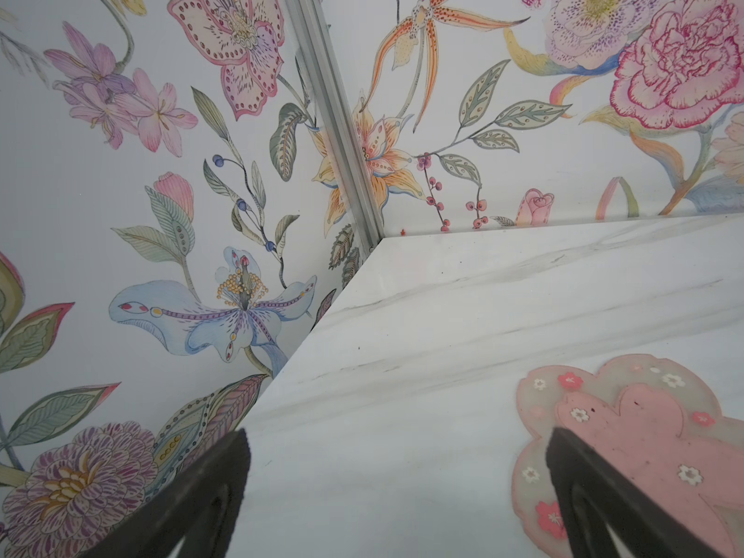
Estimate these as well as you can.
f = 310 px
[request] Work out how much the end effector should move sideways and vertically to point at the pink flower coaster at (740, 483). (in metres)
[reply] Move 0.178 m right and 0.078 m down to align with the pink flower coaster at (740, 483).
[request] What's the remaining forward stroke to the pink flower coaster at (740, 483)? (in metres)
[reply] Still 0.037 m.
